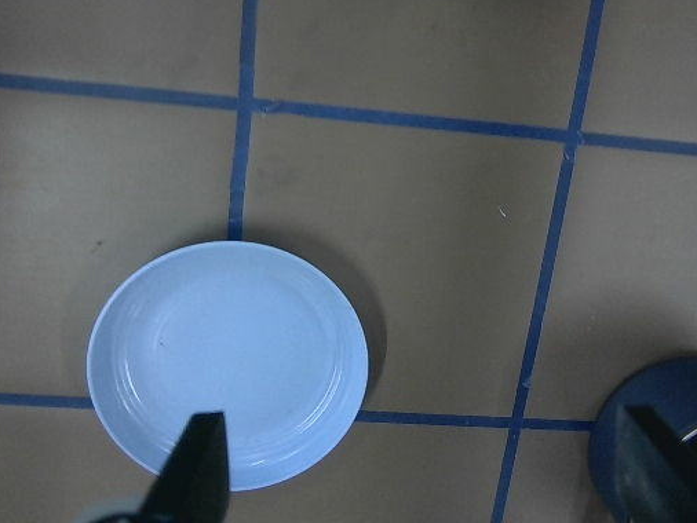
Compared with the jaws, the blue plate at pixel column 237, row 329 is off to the left.
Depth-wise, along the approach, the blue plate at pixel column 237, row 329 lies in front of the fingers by 31.4 centimeters.
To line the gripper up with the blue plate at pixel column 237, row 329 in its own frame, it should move 11.3 centimeters to the left and 8.0 centimeters down.
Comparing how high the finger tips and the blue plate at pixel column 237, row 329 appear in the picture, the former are lower.
